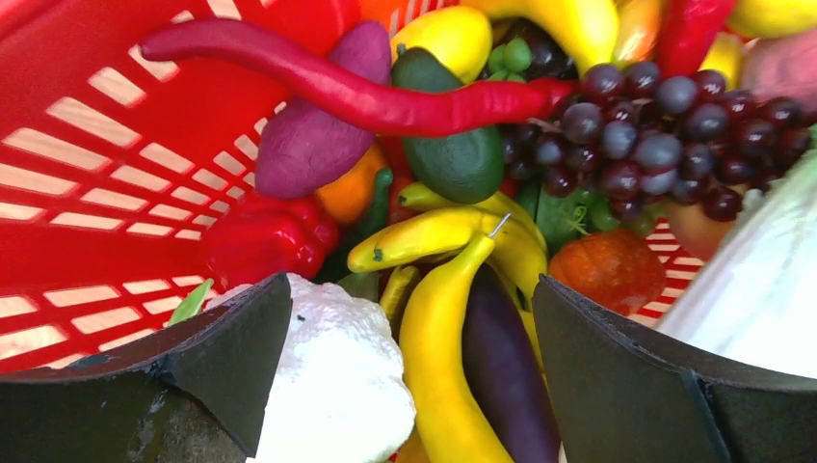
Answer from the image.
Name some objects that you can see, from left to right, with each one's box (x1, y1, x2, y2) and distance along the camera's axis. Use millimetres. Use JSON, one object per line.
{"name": "red plastic basket", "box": [0, 0, 701, 372], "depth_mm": 173}
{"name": "red chili pepper", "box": [141, 18, 575, 137], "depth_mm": 169}
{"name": "red bell pepper", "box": [201, 191, 339, 289], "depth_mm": 250}
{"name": "white cauliflower", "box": [248, 274, 415, 463], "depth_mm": 178}
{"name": "purple sweet potato", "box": [255, 21, 391, 199], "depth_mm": 226}
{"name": "yellow banana", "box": [347, 206, 547, 301], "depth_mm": 295}
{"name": "yellow banana", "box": [380, 266, 420, 333], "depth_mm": 259}
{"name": "green avocado", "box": [391, 47, 504, 204], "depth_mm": 238}
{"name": "yellow lemon", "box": [391, 6, 492, 84], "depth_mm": 268}
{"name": "yellow banana", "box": [398, 181, 547, 254], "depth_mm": 274}
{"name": "yellow banana", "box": [400, 230, 514, 463], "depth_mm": 201}
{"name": "purple eggplant", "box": [462, 265, 561, 463], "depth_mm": 231}
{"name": "dark purple grape bunch", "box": [509, 62, 811, 222], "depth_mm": 211}
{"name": "orange pumpkin", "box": [549, 229, 666, 316], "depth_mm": 274}
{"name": "red chili pepper", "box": [655, 0, 736, 78], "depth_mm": 215}
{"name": "yellow lemon", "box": [700, 32, 745, 90], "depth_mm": 252}

